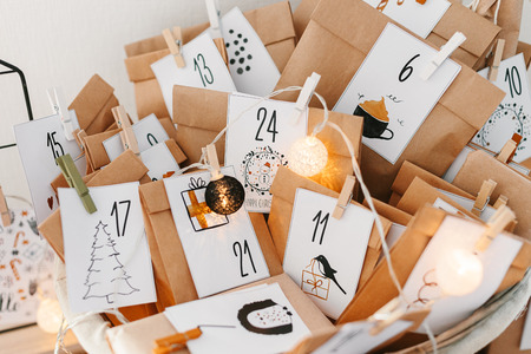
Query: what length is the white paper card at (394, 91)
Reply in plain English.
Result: 9.1 centimeters.
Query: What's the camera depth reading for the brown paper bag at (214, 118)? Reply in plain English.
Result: The brown paper bag at (214, 118) sits about 45.9 centimeters away.
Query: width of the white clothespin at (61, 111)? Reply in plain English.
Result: Best guess: 1.0 centimeters.
